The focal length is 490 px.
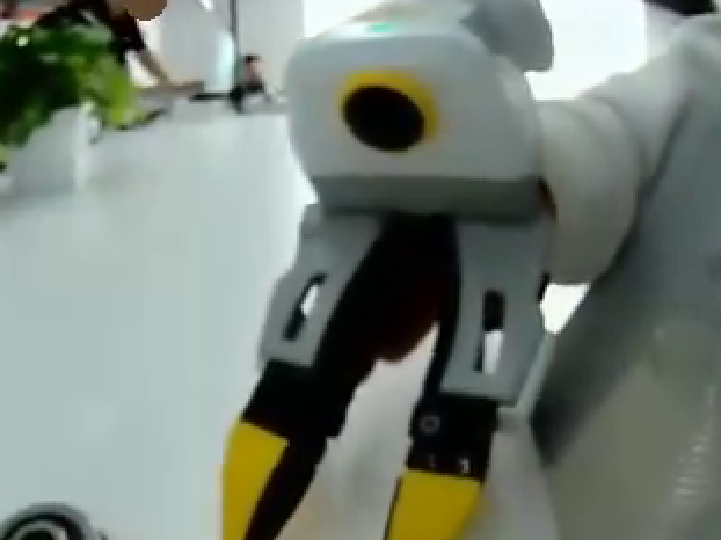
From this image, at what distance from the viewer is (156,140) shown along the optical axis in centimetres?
115.8

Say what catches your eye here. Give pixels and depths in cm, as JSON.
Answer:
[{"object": "potted plant", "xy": [17, 86], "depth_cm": 53.9}]

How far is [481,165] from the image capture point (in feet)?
0.449

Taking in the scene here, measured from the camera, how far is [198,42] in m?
4.346

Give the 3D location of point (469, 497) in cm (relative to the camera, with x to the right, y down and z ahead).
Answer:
(2.9, 5.6, 11.4)

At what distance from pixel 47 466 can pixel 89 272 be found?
0.224 metres

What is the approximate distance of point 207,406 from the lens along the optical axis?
0.208 metres

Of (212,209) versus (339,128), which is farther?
(212,209)

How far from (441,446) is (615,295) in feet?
0.500

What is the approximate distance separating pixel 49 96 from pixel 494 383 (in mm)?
706

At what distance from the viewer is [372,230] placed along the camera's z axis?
167 millimetres

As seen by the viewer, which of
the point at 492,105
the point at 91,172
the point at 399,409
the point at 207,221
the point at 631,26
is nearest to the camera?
the point at 492,105

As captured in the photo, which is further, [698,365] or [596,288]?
[596,288]

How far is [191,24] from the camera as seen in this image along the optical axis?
430.0 cm

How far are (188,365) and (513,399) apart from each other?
0.567 ft

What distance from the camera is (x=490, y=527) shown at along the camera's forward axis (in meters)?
0.157

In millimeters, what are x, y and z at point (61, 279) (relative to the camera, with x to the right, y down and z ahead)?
(-234, -1, 339)

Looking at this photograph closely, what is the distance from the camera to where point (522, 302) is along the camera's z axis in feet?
0.456
